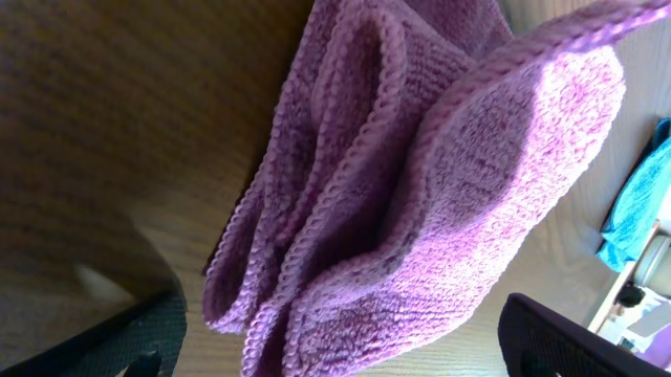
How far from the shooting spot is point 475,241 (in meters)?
0.122

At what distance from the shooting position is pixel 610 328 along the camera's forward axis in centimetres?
110.2

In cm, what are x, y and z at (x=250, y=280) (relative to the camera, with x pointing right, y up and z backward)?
(-2.1, -2.2, -8.1)

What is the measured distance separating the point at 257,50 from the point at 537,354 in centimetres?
9.8

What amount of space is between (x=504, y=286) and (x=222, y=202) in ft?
0.928

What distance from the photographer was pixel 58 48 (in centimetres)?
6.1

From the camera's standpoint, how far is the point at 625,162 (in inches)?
16.14

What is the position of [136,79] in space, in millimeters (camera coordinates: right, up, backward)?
(-42, 23, -71)

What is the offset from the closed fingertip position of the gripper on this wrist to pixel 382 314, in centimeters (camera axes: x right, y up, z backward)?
(1.5, -0.6, -1.3)

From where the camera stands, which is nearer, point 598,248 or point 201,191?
point 201,191

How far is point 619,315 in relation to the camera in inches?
43.12

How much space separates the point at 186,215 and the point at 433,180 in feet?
0.209

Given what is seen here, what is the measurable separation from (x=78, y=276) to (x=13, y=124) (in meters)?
0.037

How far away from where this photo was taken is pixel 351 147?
7.1cm

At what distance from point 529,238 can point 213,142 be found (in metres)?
0.279

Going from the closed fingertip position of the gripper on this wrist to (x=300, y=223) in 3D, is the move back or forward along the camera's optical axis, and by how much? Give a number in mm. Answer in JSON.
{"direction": "back", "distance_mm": 17}

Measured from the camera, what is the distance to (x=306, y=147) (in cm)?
8.0

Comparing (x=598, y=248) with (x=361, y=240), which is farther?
(x=598, y=248)

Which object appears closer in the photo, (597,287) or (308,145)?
(308,145)

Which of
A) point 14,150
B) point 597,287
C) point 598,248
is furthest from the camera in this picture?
point 597,287

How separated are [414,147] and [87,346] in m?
0.075

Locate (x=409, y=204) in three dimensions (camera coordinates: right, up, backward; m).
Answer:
(0.016, -0.003, -0.075)

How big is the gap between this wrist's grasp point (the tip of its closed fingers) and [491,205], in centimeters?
6.0

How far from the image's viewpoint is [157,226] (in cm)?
8.6

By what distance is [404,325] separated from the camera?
0.117 m

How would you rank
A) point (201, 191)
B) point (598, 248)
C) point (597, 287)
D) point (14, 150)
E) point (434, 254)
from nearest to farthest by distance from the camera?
point (14, 150) < point (201, 191) < point (434, 254) < point (598, 248) < point (597, 287)

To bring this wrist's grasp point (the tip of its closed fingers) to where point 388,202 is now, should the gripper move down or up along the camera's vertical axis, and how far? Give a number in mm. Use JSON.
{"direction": "up", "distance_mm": 31}
